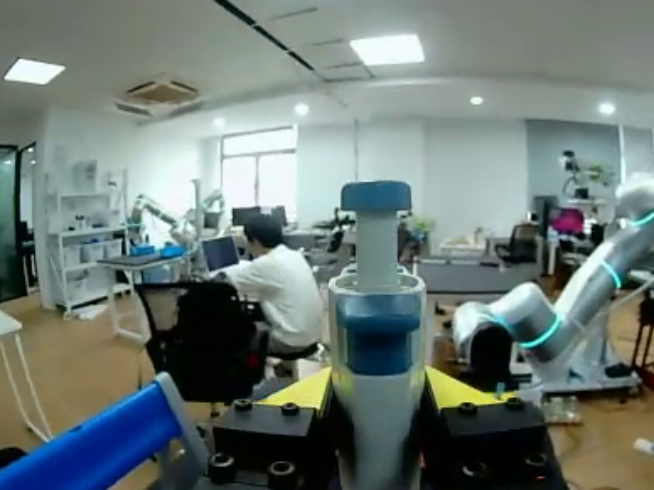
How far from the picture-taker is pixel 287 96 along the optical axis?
4.104 metres

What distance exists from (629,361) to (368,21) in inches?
135.12

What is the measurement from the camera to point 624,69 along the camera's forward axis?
90.90 inches

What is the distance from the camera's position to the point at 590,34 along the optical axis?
6.304 feet

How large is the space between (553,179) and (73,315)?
6.692 metres

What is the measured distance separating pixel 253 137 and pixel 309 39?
3510mm

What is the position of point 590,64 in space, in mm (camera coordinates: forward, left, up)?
(2455, -2505, 1788)

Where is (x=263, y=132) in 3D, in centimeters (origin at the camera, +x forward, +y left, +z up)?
(598.1, 113.7, 195.0)

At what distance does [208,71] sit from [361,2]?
6.216 ft

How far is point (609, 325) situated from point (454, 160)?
318.5cm

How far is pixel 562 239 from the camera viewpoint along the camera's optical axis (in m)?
3.858

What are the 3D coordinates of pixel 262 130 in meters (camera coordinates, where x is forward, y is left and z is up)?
(5.969, 1.168, 1.978)

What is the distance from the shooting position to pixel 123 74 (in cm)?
299.1

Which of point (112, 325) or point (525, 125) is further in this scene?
point (525, 125)

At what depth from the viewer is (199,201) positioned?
3118 millimetres

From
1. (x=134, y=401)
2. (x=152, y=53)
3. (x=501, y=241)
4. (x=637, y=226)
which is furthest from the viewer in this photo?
(x=501, y=241)

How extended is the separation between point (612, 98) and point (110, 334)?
6.160 meters

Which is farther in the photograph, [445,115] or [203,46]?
[445,115]

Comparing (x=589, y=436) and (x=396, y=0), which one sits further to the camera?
(x=396, y=0)

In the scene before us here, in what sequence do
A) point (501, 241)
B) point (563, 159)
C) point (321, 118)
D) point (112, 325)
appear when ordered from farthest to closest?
point (321, 118), point (501, 241), point (112, 325), point (563, 159)

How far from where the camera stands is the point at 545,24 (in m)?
1.985

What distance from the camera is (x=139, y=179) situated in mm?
4809

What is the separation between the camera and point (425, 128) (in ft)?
16.453
